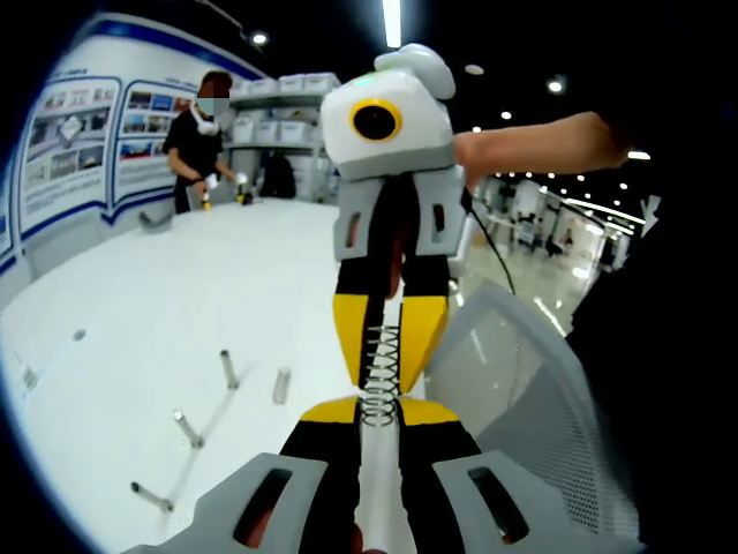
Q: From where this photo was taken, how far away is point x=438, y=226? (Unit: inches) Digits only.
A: 5.1
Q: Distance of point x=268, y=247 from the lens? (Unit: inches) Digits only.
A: 27.7
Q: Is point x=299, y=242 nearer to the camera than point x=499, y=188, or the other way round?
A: point x=299, y=242
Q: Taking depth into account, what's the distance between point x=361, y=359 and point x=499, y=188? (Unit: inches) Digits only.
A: 256.2
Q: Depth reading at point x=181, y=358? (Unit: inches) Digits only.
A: 10.1
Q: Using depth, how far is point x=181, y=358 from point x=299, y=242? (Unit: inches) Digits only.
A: 23.0
